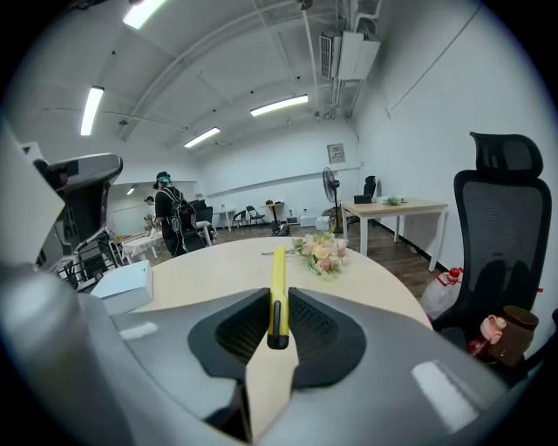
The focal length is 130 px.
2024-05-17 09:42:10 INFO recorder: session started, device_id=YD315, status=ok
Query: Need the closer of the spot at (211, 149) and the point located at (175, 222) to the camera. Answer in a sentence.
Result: The point located at (175, 222) is nearer.
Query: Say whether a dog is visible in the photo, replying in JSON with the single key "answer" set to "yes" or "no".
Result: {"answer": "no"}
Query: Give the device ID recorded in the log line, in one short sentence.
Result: The device ID is YD315.
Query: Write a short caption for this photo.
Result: Gripper holding a yellow-handled tool over a round table
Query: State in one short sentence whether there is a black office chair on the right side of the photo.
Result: Yes, a black office chair with a headrest is on the right.
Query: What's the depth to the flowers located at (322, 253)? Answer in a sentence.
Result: The flowers located at (322, 253) sit about 34 centimeters away.
